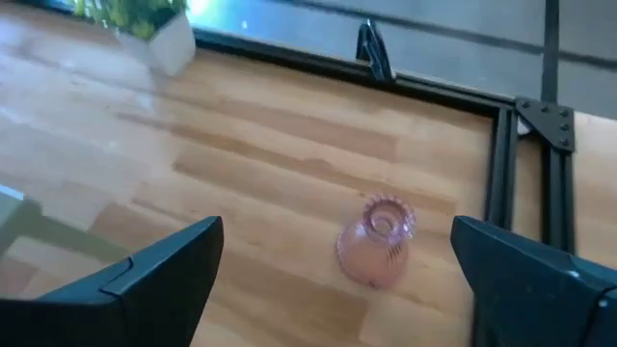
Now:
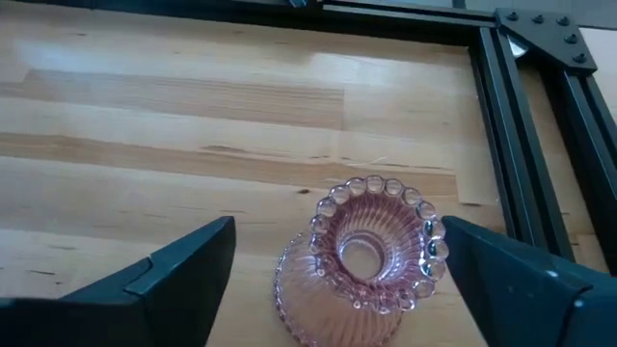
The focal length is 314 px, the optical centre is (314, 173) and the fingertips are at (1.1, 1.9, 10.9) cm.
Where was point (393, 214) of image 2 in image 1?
[397, 210]
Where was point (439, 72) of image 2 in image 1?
[466, 134]
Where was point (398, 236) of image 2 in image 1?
[398, 219]
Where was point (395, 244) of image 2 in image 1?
[397, 222]
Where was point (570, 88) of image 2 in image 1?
[551, 161]
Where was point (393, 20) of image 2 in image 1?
[441, 96]
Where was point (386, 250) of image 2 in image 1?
[393, 224]
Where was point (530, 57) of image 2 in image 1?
[533, 134]
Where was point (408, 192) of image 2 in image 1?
[406, 201]
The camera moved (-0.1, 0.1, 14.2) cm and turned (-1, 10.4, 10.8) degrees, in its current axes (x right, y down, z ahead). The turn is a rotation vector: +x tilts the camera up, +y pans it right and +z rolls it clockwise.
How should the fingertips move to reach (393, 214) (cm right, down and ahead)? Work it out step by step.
Match in image 1: (397, 210)
Lens distortion: small
With the camera's turn undone = (397, 210) rotated by (1, -10.4, -10.8) degrees = (343, 193)
Shift in x = 343 - 393 = -50 px
Pixels from centre = 343 - 314 = 29 px
Depth = (focal length · move right - pixels from centre · move ahead) / shift = (314 · (-0.1) - 29 · 14.2) / (-50) = (-31.4 - 411.8) / (-50) = -443.2 / (-50) = 8.9 cm
Right of the camera = (x - centre x) · depth / focal length = (393 - 314) · 8.9 / 314 = 2.2 cm
Down from the camera = (y - centre y) · depth / focal length = (214 - 173) · 8.9 / 314 = 1.2 cm
From the fingertips = (right, down, depth) - fingertips = (2.2, 1.2, 8.9) - (1.1, 1.9, 10.9) = (1.1, -0.7, -2.0) cm
Between the fingers? maybe
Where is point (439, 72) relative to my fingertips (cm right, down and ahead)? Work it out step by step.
Match in image 1: (466, 134)
Lens distortion: small
With the camera's turn undone = (466, 134) rotated by (1, -10.4, -10.8) degrees = (392, 110)
Shift in x = 392 - 439 = -47 px
Pixels from centre = 392 - 314 = 78 px
Depth = (focal length · move right - pixels from centre · move ahead) / shift = (314 · (-0.1) - 78 · 14.2) / (-47) = (-31.4 - 1107.6) / (-47) = -1139 / (-47) = 24.2 cm
Right of the camera = (x - centre x) · depth / focal length = (439 - 314) · 24.2 / 314 = 9.6 cm
Down from the camera = (y - centre y) · depth / focal length = (72 - 173) · 24.2 / 314 = -7.8 cm
From the fingertips = (right, down, depth) - fingertips = (9.6, -7.8, 24.2) - (1.1, 1.9, 10.9) = (8.5, -9.7, 13.3) cm
Between the fingers? no
